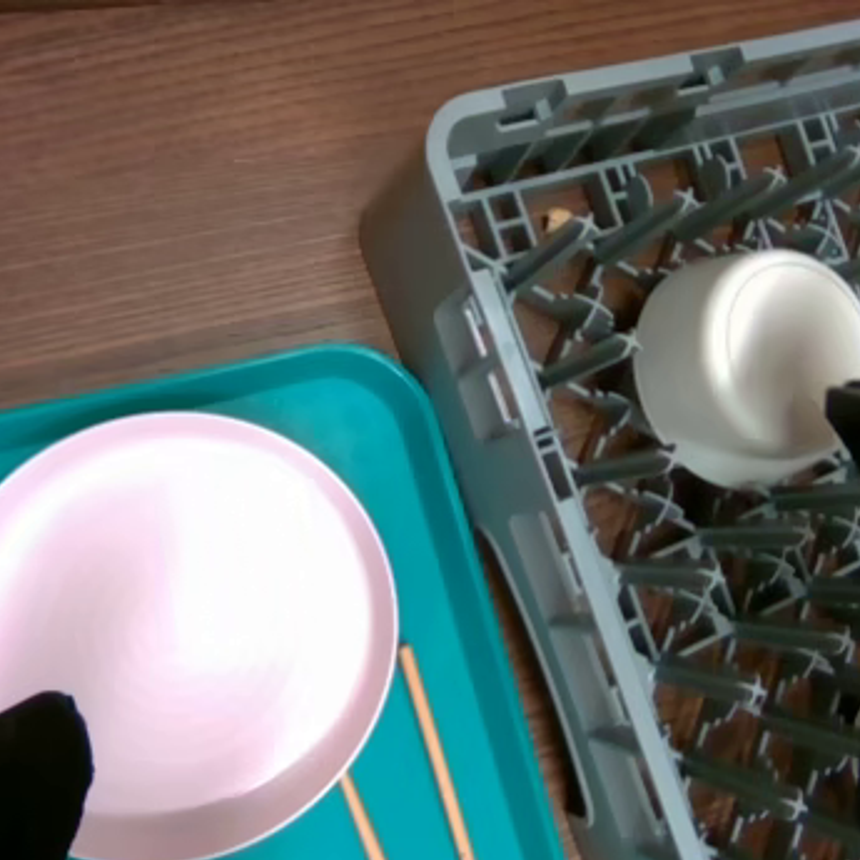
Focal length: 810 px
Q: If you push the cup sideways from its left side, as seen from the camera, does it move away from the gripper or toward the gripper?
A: away from the gripper
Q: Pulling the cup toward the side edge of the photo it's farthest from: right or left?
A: left
